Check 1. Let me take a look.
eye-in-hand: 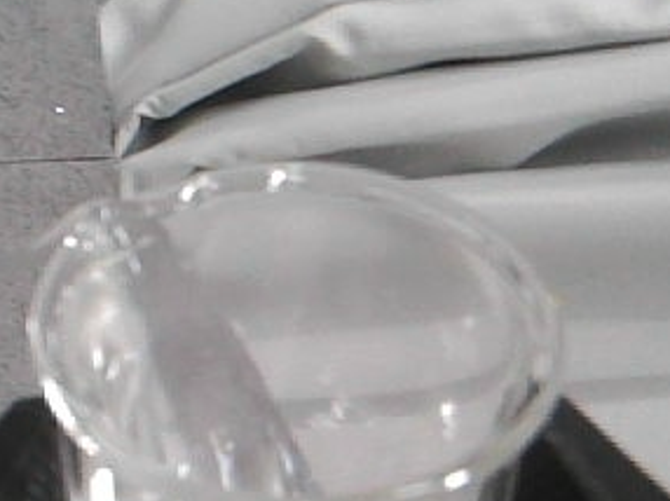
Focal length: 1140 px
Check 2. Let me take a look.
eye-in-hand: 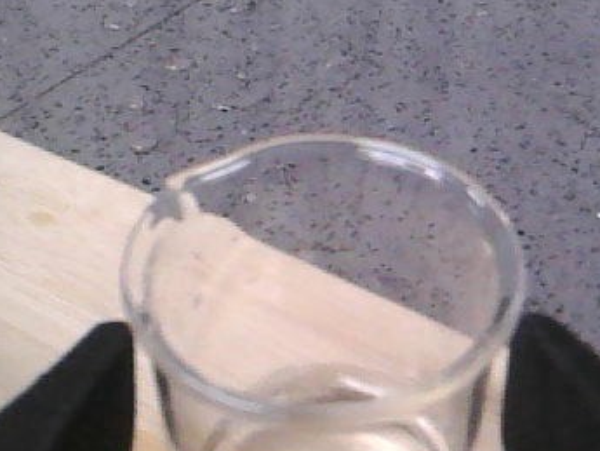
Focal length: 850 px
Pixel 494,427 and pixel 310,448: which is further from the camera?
Pixel 494,427 is deeper.
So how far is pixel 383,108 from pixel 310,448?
The distance is about 6.3 inches.
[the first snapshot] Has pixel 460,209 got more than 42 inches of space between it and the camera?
no
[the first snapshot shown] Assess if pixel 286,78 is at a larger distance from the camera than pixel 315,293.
yes
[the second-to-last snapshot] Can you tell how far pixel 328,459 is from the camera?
It's 5.5 inches away.
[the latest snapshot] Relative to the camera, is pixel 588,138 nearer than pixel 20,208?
no
